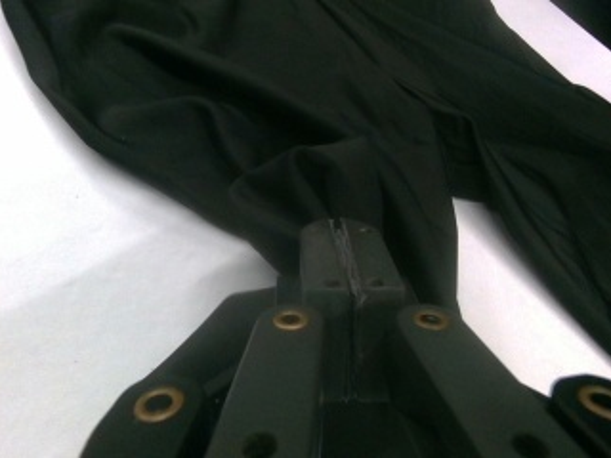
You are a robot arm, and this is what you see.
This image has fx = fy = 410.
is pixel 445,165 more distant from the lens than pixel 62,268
yes
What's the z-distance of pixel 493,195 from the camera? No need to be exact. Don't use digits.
two hundred twenty-four millimetres
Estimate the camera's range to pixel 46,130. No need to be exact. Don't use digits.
one hundred sixty-three millimetres
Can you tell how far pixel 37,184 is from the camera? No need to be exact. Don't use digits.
one hundred fifty-one millimetres
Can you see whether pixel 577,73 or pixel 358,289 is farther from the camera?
pixel 577,73
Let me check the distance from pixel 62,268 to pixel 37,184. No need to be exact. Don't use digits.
thirty-six millimetres
